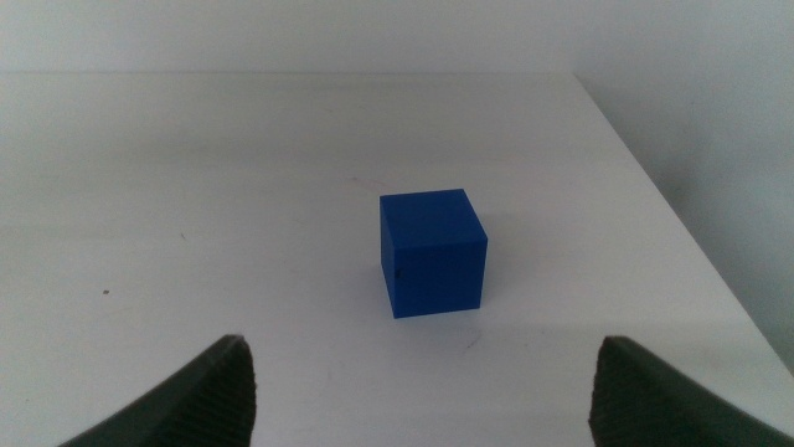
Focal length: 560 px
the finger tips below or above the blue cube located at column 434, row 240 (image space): below
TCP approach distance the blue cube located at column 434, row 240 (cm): 16.8
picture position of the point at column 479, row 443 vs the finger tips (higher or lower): lower
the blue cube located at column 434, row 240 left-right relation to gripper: right
